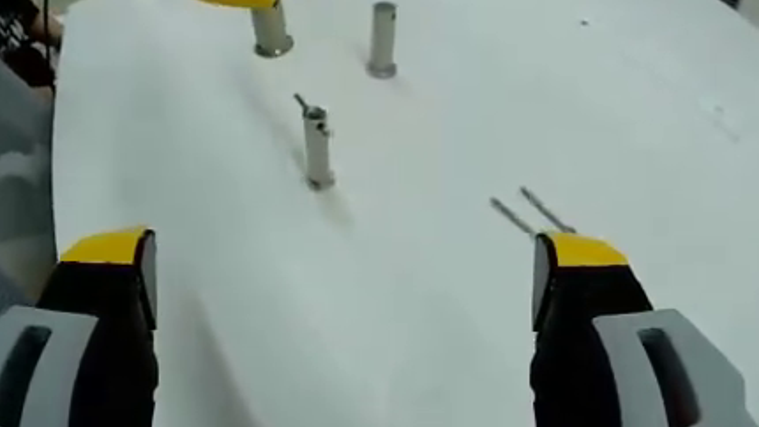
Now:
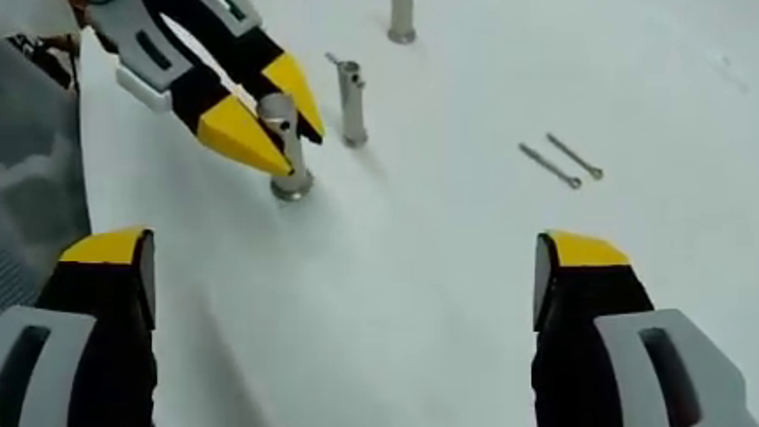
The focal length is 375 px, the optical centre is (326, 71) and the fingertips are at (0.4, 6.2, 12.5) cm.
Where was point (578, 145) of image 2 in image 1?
[551, 202]
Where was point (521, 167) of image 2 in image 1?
[491, 222]
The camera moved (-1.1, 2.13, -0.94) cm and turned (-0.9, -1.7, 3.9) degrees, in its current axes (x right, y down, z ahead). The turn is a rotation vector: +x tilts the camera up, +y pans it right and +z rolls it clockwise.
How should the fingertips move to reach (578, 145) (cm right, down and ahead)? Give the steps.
Same point in image 1: (551, 202)
Lens distortion: too large to triangulate
Depth: about 21.8 cm
Right of the camera: about 17.7 cm
Down from the camera: about 5.2 cm
From the fingertips = (right, down, depth) - fingertips = (17.7, 5.2, 21.8) - (0.4, 6.2, 12.5) = (17.3, -1.0, 9.3) cm
Between the fingers? no
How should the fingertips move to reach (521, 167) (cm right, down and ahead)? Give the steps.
Same point in image 1: (491, 222)
Lens distortion: too large to triangulate
Depth: about 21.4 cm
Right of the camera: about 12.6 cm
Down from the camera: about 6.2 cm
From the fingertips = (right, down, depth) - fingertips = (12.6, 6.2, 21.4) - (0.4, 6.2, 12.5) = (12.2, 0.0, 8.9) cm
Between the fingers? no
